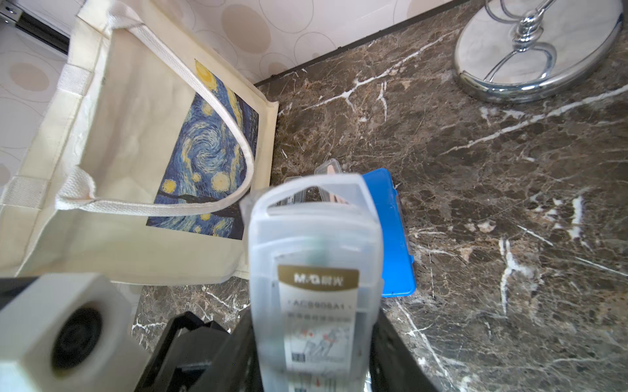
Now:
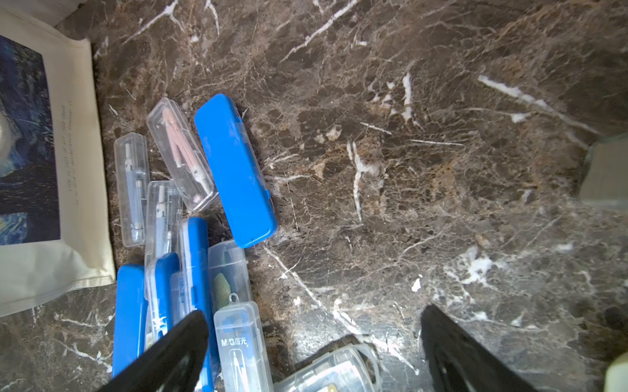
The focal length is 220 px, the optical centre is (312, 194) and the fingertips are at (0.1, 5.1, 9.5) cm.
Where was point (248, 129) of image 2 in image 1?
[399, 200]
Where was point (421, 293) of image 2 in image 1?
out of view
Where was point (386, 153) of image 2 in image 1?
[544, 261]
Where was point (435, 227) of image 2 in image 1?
[598, 350]
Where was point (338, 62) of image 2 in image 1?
[500, 168]
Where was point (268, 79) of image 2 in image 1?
[425, 165]
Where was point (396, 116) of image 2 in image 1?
[561, 231]
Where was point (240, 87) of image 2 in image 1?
[398, 165]
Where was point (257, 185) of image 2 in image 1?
[406, 249]
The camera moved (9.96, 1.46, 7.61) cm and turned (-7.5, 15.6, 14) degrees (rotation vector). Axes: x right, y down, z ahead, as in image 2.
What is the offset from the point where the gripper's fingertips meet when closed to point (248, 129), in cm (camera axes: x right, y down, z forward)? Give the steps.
In image 1: (399, 200)
Lens distortion: small
With the camera's turn undone = (399, 200) rotated by (7.5, -15.6, -14) degrees = (332, 159)
Shift in x = 332 - 248 = 84 px
Pixels from centre = 332 - 312 = 20 px
Depth = (focal length * move right - pixels from centre * move ahead) / shift = (220 * 9.96 - 20 * 7.61) / 84 = (2191.2 - 152.2) / 84 = 2039 / 84 = 24.3 cm
Right of the camera: about -7.1 cm
Down from the camera: about -6.7 cm
From the fingertips = (right, down, depth) - fingertips = (-7.1, -6.7, 24.3) - (0.1, 5.1, 9.5) = (-7.2, -11.8, 14.8) cm
Between the fingers? no
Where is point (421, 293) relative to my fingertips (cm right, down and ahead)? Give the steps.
In image 1: out of view, so can't triangulate
Estimated depth: about 18.4 cm
Right of the camera: about 9.1 cm
Down from the camera: about 7.7 cm
From the fingertips = (right, down, depth) - fingertips = (9.1, 7.7, 18.4) - (0.1, 5.1, 9.5) = (9.0, 2.6, 8.9) cm
Between the fingers? no
